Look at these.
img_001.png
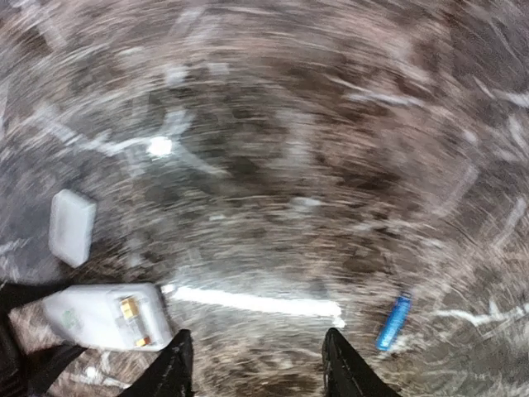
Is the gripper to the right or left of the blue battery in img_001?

Left

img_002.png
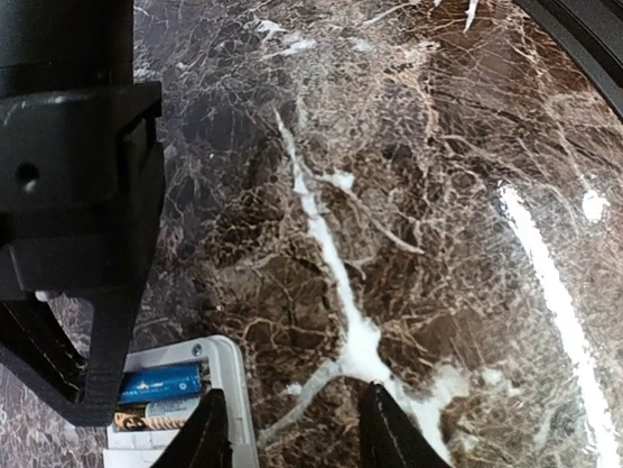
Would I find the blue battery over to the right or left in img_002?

Left

